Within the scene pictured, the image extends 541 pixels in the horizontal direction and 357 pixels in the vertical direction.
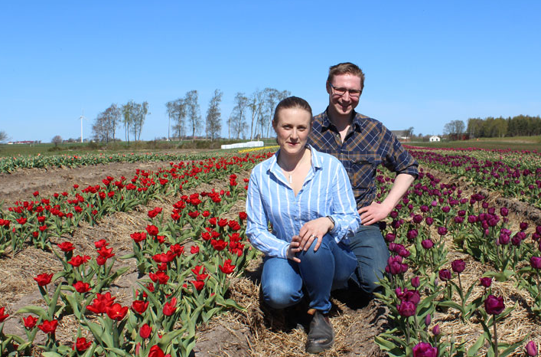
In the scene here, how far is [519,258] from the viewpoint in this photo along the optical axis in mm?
3793

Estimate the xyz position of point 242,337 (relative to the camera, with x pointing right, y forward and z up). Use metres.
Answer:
(-0.19, 2.95, -1.12)

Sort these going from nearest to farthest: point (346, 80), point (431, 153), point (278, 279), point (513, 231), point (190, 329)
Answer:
point (190, 329) < point (278, 279) < point (346, 80) < point (513, 231) < point (431, 153)

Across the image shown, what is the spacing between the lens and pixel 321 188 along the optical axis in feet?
10.1

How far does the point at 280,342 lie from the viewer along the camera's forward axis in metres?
3.25

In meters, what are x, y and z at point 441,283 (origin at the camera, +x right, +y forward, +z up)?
(1.53, 3.80, -0.94)

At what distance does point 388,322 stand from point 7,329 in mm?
2724

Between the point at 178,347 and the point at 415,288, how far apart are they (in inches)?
59.8

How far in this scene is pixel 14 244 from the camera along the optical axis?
4395mm

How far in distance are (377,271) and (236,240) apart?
1184 mm

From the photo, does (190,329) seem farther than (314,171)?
No

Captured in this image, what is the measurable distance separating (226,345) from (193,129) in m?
67.6

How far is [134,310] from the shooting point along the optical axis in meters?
2.39

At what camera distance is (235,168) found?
12433 millimetres

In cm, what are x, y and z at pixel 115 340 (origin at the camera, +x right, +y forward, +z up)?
(-84, 226, -88)

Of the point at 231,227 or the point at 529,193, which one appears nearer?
the point at 231,227

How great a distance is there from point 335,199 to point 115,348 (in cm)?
178

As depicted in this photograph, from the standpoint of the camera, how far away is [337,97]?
12.4 feet

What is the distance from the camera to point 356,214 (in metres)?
3.16

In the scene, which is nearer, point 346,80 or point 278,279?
point 278,279

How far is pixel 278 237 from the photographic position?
3.31 m

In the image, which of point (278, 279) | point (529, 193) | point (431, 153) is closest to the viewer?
point (278, 279)

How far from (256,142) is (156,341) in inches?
2013
